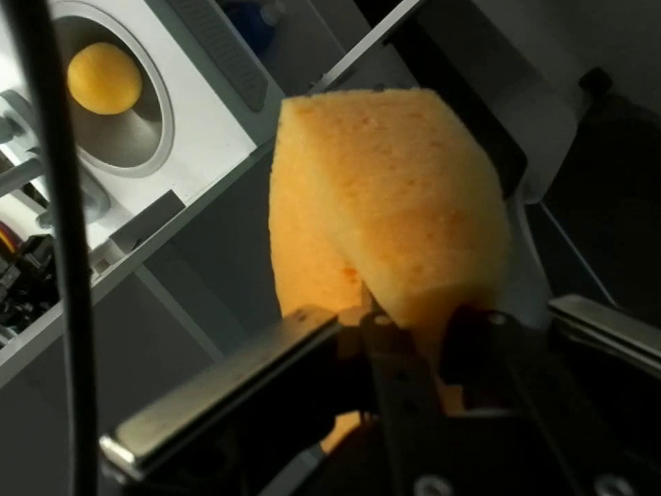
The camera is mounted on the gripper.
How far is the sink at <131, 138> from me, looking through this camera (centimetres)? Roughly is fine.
About 49 cm.
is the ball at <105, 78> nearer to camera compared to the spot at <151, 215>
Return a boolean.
False
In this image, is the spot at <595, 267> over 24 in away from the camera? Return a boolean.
True
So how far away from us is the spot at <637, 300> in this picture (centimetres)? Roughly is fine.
About 106 cm.
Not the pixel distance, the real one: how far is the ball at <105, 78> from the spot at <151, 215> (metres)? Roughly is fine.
About 0.18 m.
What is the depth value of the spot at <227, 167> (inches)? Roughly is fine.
About 17 in.
